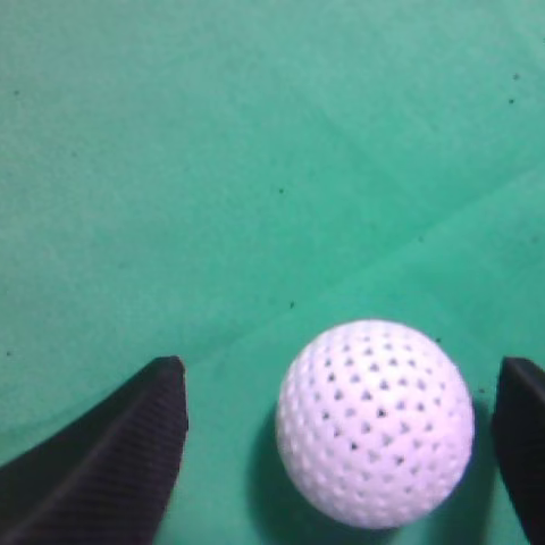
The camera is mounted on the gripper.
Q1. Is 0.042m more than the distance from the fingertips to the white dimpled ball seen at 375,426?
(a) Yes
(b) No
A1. (a) Yes

